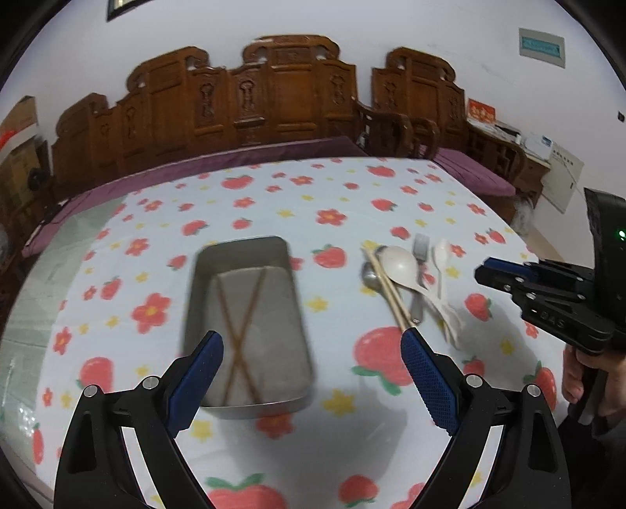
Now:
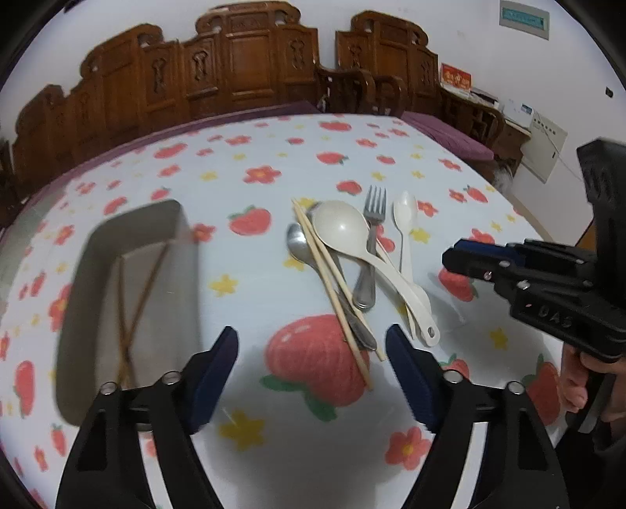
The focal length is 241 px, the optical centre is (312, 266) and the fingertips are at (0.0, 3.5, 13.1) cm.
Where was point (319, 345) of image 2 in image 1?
[388, 346]
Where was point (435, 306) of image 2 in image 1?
[462, 323]
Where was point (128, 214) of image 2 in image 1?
[233, 243]
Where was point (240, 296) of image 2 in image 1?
[331, 312]
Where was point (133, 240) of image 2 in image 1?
[231, 263]
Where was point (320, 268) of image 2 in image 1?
[387, 295]
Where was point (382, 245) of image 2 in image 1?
[426, 280]
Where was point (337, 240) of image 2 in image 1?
[397, 275]
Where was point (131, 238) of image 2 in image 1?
[230, 262]
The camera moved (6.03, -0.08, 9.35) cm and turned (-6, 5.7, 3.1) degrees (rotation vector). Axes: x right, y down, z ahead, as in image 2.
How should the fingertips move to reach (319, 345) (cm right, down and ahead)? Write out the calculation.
Match in image 1: (388, 346)
Lens distortion: too large to triangulate
Depth by eye ≈ 18.0 cm
Right of the camera ≈ 0.5 cm
Down from the camera ≈ 6.2 cm
From the fingertips = (right, down, depth) − fingertips = (0.5, 6.2, 18.0) − (0.0, 3.5, 13.1) = (0.5, 2.7, 4.9) cm
Would the fingertips close on that exact spot? no
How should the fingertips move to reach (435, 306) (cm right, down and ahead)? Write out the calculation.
Match in image 1: (462, 323)
Lens distortion: too large to triangulate
Depth by eye ≈ 20.5 cm
Right of the camera ≈ 11.6 cm
Down from the camera ≈ 3.8 cm
From the fingertips = (right, down, depth) − fingertips = (11.6, 3.8, 20.5) − (0.0, 3.5, 13.1) = (11.6, 0.3, 7.4) cm
Would the fingertips close on that exact spot? no
